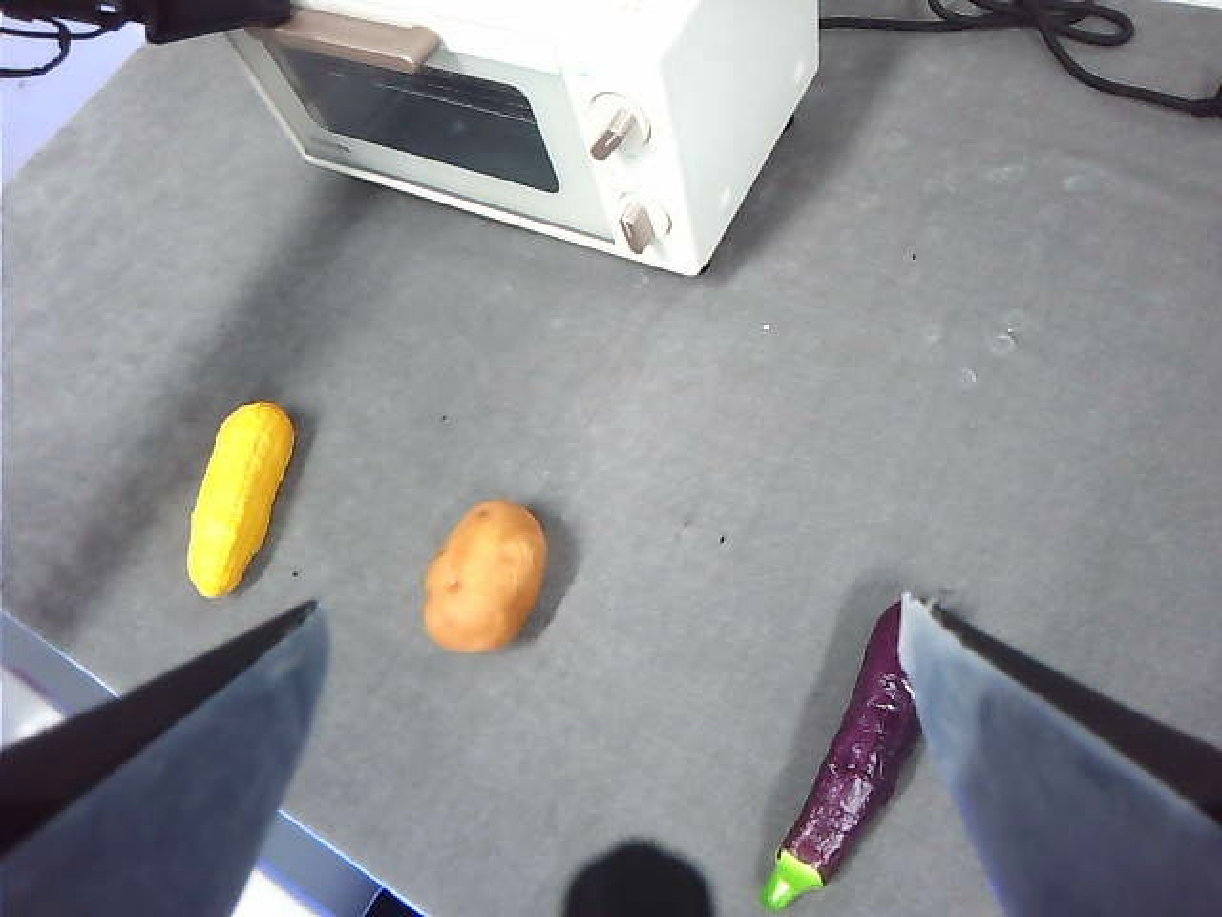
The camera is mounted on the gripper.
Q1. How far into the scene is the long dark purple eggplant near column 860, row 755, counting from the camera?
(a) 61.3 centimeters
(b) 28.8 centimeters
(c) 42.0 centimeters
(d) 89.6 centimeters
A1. c

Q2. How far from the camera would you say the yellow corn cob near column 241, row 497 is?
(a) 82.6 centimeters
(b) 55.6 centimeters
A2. b

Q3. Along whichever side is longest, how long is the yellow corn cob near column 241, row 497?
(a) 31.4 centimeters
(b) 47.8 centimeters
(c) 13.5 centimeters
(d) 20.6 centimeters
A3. c

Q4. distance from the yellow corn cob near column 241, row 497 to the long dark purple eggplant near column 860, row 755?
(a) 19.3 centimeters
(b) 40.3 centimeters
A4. b

